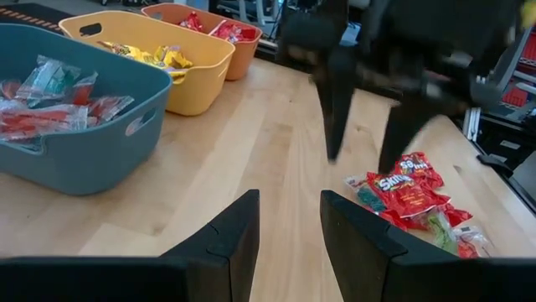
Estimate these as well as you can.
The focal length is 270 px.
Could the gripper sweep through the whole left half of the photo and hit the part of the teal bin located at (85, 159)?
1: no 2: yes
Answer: 2
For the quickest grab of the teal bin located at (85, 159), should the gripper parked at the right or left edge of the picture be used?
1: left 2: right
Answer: 1
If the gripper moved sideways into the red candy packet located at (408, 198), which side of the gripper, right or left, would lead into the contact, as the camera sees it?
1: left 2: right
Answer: 2
